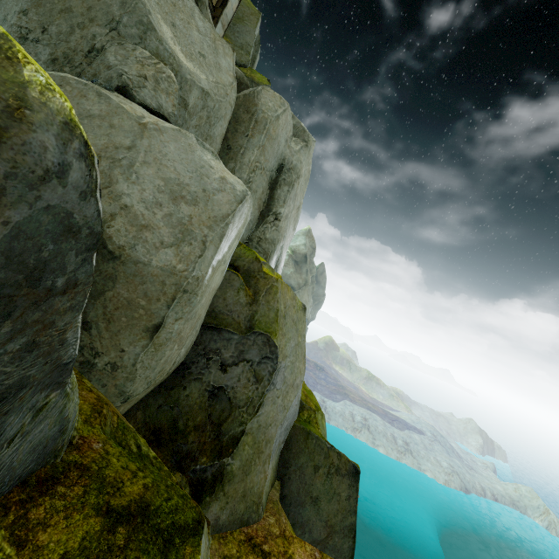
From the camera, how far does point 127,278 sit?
4469 millimetres

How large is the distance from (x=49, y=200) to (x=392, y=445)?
56.2m

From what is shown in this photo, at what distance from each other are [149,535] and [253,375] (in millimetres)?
6507

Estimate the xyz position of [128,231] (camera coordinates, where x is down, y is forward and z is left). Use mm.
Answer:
(-739, 4340, 2339)

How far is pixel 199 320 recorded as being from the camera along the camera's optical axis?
21.3 ft

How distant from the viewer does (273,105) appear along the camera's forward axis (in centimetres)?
1070

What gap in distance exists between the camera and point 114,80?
521 centimetres

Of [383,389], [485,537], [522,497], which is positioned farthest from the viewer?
[383,389]

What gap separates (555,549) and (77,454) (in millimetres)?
69466

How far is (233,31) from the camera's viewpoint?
16.5m

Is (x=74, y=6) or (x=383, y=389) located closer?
(x=74, y=6)

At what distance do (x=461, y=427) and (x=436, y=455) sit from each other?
1583 inches

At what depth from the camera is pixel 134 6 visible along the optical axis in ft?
18.9

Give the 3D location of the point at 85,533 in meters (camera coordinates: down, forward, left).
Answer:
(1.79, 1.97, 1.37)

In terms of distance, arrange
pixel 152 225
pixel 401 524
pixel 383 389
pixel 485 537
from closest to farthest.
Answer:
1. pixel 152 225
2. pixel 401 524
3. pixel 485 537
4. pixel 383 389

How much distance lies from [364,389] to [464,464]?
2472 centimetres

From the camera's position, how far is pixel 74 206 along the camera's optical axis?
117 cm

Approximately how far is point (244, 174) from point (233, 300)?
501cm

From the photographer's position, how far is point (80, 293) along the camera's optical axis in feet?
5.16

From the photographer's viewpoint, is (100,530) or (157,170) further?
(157,170)

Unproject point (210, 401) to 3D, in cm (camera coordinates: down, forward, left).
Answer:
(350, 803, 200)

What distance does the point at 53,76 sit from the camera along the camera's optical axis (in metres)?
4.82

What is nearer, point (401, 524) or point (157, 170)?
point (157, 170)
